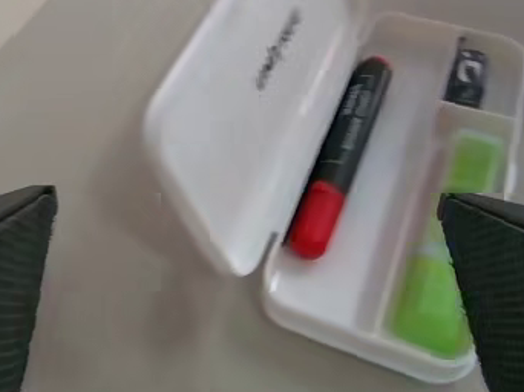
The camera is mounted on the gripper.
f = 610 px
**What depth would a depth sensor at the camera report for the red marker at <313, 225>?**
about 9.5 inches

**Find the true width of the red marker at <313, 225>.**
about 0.7 inches

